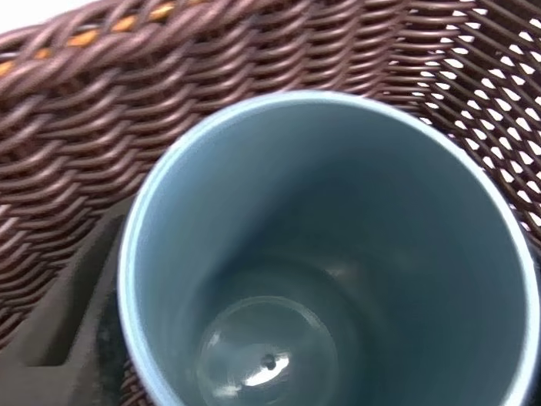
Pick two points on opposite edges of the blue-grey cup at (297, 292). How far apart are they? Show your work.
Actual span ~ 7.7 cm
Opposite edges: (118, 292), (539, 292)
Span in the image = 539 - 118 = 421 px
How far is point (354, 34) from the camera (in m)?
0.163
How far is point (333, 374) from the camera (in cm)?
16.7
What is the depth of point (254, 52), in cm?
14.2
